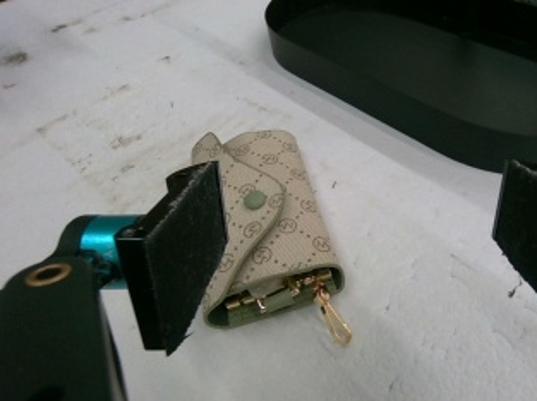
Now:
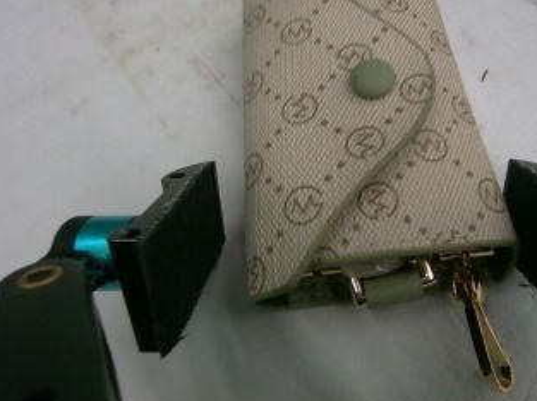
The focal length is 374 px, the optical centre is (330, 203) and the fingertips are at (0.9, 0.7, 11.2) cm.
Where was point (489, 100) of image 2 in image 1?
[336, 197]
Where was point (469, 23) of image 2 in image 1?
[324, 157]
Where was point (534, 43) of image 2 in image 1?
[361, 162]
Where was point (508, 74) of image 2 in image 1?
[347, 182]
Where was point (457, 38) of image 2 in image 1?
[317, 167]
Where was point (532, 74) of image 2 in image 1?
[360, 179]
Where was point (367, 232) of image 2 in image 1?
[257, 270]
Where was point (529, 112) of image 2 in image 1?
[359, 200]
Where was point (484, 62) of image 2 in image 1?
[334, 177]
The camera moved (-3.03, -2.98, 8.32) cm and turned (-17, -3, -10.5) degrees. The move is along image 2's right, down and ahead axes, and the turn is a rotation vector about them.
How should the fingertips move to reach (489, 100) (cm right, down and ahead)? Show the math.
In image 1: (336, 197)
Lens distortion: small
Corrected for the turn = (336, 197) rotated by (17, 3, 10.5) degrees = (368, 86)
Disparity in x = 368 - 489 = -121 px
Pixels from centre = 368 - 330 = 38 px
Depth = (focal length * move right - pixels from centre * move ahead) / disparity = (374 * (-3.03) - 38 * 8.32) / (-121) = (-1133.22 - 316.16) / (-121) = -1449.38 / (-121) = 12.0 cm
Right of the camera = (x - centre x) * depth / focal length = (489 - 330) * 12.0 / 374 = 5.1 cm
Down from the camera = (y - centre y) * depth / focal length = (100 - 203) * 12.0 / 374 = -3.3 cm
Offset = (right, down, depth) - fingertips = (5.1, -3.3, 12.0) - (0.9, 0.7, 11.2) = (4.2, -4.0, 0.8) cm
Between the fingers? no
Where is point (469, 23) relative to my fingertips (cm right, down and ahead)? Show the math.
In image 1: (324, 157)
Lens distortion: small
Corrected for the turn = (324, 157) rotated by (17, 3, 10.5) degrees = (364, 38)
Disparity in x = 364 - 469 = -105 px
Pixels from centre = 364 - 330 = 34 px
Depth = (focal length * move right - pixels from centre * move ahead) / disparity = (374 * (-3.03) - 34 * 8.32) / (-105) = (-1133.22 - 282.88) / (-105) = -1416.1 / (-105) = 13.5 cm
Right of the camera = (x - centre x) * depth / focal length = (469 - 330) * 13.5 / 374 = 5.0 cm
Down from the camera = (y - centre y) * depth / focal length = (23 - 203) * 13.5 / 374 = -6.5 cm
Offset = (right, down, depth) - fingertips = (5.0, -6.5, 13.5) - (0.9, 0.7, 11.2) = (4.1, -7.2, 2.3) cm
Between the fingers? no
